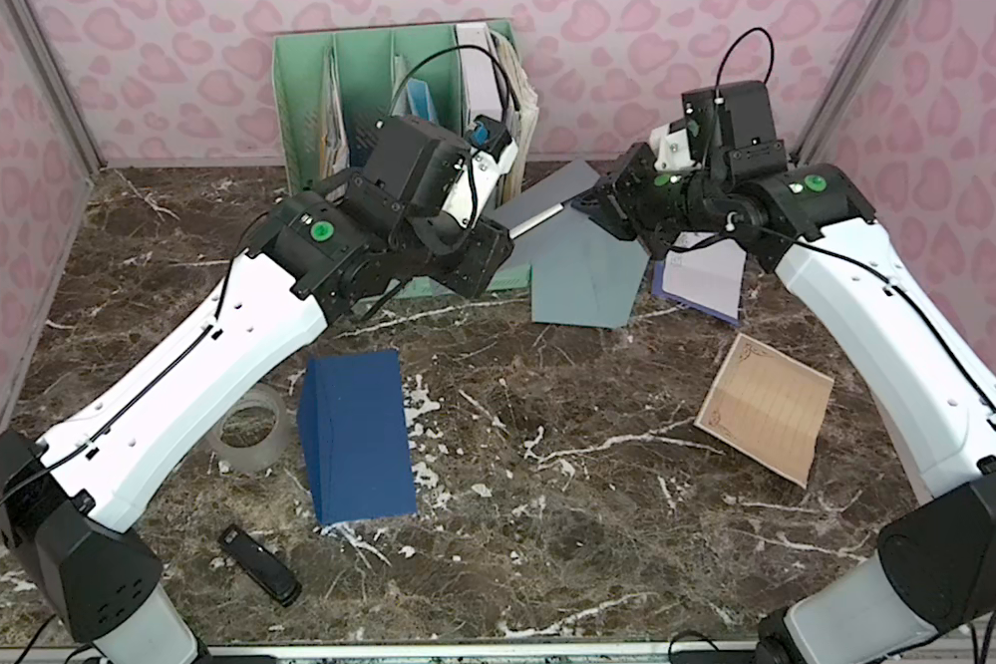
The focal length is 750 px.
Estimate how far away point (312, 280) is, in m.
0.48
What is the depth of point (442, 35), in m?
1.02
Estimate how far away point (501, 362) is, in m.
1.00
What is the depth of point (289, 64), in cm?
106.4
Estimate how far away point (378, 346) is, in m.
1.01
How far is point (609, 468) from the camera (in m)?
0.91
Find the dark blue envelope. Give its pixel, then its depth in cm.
(357, 448), 92.1 cm
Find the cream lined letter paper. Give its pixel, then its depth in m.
(770, 406), 0.955 m
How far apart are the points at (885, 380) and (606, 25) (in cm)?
72.2
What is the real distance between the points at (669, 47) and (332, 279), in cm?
82.6
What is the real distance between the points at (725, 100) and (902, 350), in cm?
22.4
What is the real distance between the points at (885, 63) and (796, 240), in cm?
71.5
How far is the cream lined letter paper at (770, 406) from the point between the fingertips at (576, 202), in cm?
41.5
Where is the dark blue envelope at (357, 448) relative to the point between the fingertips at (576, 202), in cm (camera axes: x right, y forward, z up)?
-24.3, 12.7, -29.9
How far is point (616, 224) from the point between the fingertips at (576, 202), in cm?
8.4
